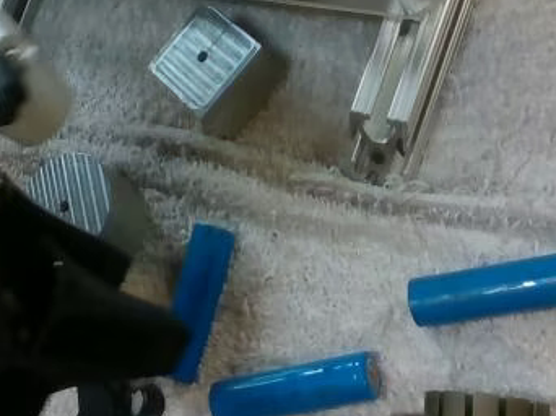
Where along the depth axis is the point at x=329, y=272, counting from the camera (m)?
Around 0.394 m.
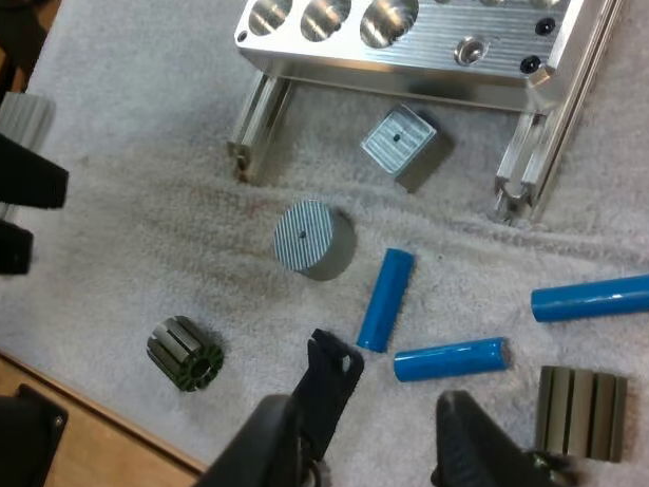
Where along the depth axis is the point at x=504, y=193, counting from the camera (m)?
Around 0.372 m.
